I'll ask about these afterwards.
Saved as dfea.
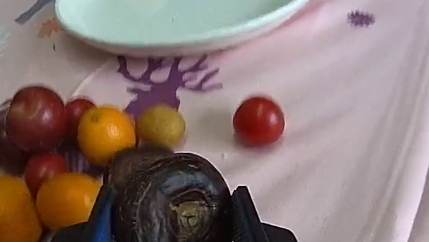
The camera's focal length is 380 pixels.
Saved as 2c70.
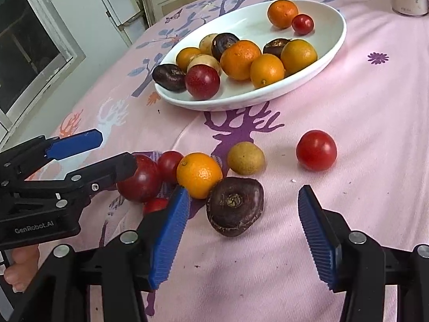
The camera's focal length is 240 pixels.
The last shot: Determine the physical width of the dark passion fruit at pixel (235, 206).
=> That'd be about 45 mm.
